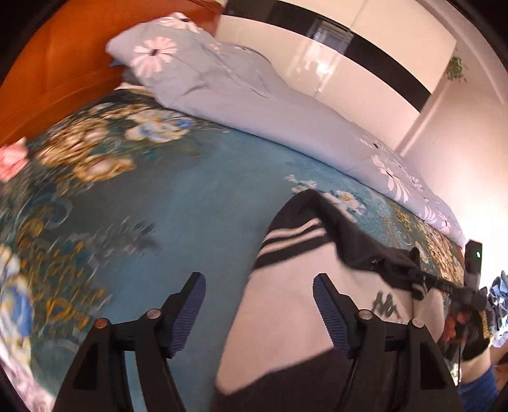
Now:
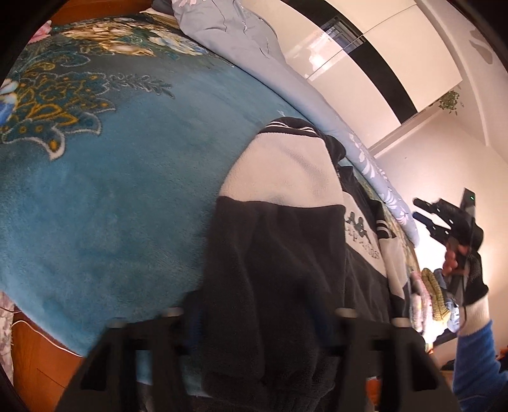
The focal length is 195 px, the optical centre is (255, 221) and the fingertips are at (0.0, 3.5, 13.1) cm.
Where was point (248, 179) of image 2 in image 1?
[240, 358]
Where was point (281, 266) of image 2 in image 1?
out of view
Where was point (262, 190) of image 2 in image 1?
[256, 370]
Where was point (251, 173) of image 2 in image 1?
[243, 347]
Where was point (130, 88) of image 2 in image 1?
[117, 253]
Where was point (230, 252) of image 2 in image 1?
out of view
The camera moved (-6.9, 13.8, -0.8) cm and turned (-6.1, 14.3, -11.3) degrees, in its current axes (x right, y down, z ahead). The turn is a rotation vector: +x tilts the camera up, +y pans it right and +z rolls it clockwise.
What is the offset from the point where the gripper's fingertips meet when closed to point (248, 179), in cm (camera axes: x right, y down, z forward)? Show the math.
Match in image 1: (240, 358)
Lens distortion: too large to triangulate
Estimated depth ~ 16.6 cm
Right of the camera = (x - centre x) * depth / focal length = (248 - 255) * 16.6 / 195 = -0.6 cm
Down from the camera = (y - centre y) * depth / focal length = (179 - 221) * 16.6 / 195 = -3.6 cm
From the fingertips = (right, down, depth) - fingertips = (-0.6, -3.6, 16.6) - (0.0, 3.5, 13.1) = (-0.6, -7.1, 3.5) cm
Between the fingers? no
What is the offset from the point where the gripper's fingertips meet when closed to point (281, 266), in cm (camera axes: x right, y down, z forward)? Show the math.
Match in image 1: out of view, so can't triangulate
Estimated depth ~ 12.7 cm
Right of the camera = (x - centre x) * depth / focal length = (281 - 255) * 12.7 / 195 = 1.7 cm
Down from the camera = (y - centre y) * depth / focal length = (266 - 221) * 12.7 / 195 = 2.9 cm
From the fingertips = (right, down, depth) - fingertips = (1.7, 2.9, 12.7) - (0.0, 3.5, 13.1) = (1.7, -0.6, -0.4) cm
Between the fingers? yes
